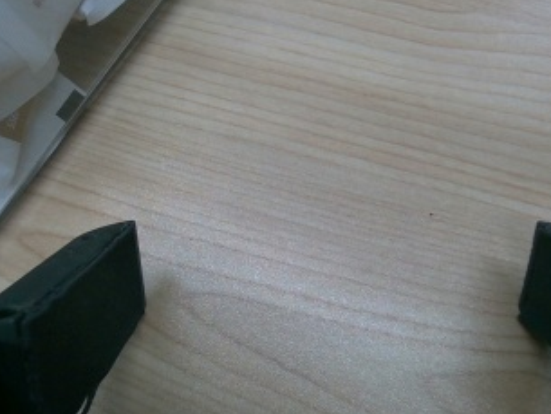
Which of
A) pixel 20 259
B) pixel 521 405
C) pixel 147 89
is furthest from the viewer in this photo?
pixel 147 89

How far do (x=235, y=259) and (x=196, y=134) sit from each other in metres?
0.042

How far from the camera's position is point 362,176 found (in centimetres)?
10.9

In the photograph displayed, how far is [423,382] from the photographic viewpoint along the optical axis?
8.5 cm

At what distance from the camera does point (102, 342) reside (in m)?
0.070

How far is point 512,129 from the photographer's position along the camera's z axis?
0.113m

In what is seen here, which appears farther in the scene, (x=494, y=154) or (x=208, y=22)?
(x=208, y=22)

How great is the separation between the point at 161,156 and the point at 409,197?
72 millimetres

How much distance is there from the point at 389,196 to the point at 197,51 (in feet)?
0.267

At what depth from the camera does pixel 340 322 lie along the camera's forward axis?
92mm

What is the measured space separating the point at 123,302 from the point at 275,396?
1.52 inches

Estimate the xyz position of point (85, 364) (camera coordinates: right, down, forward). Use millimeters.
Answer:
(-31, 26, 66)

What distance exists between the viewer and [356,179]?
0.109m

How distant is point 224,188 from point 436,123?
0.066m

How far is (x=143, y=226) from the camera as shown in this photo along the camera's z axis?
0.107 metres

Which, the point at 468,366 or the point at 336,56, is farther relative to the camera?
the point at 336,56

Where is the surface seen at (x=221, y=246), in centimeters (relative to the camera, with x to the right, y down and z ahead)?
(-1.4, 1.0, 10.3)

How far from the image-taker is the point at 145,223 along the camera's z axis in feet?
0.351

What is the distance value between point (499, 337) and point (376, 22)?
10.8 centimetres

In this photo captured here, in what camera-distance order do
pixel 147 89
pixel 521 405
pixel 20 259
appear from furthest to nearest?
pixel 147 89 > pixel 20 259 > pixel 521 405

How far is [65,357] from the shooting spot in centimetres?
6.0

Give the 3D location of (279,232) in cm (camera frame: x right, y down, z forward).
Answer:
(0.1, 0.7, 10.3)

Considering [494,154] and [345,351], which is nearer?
[345,351]
